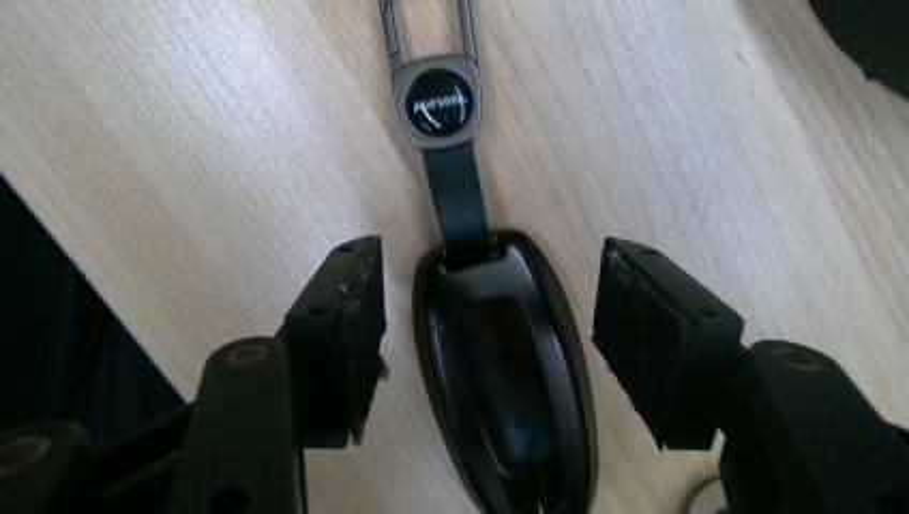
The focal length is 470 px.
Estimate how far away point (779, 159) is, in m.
0.120
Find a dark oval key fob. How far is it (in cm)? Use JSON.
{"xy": [500, 350], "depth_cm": 11.6}
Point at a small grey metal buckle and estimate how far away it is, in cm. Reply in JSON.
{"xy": [434, 80], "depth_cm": 10.7}
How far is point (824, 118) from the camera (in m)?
0.118
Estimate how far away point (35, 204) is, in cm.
12.3
